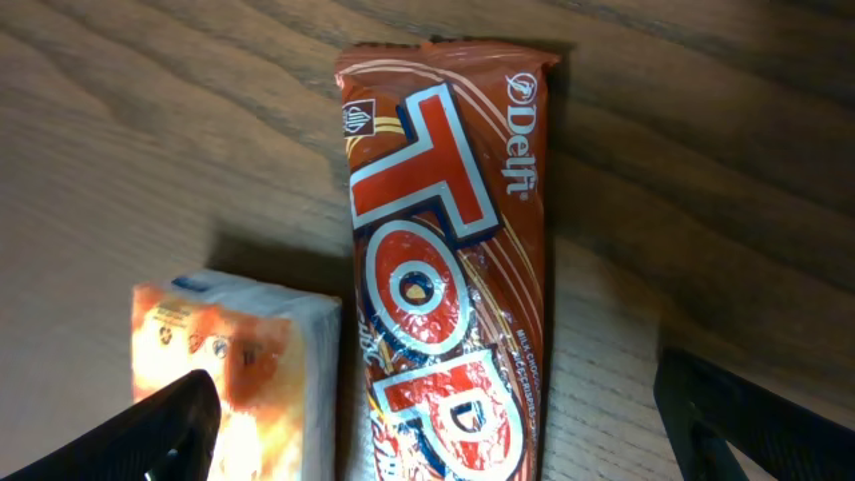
Along its own axes, the gripper should go toward the packet @ (444, 111) by four millimetres to the right and fifty-seven millimetres up.
Depth-wise, along the approach, the packet @ (444, 111) lies in front of the fingers by twenty-four millimetres.
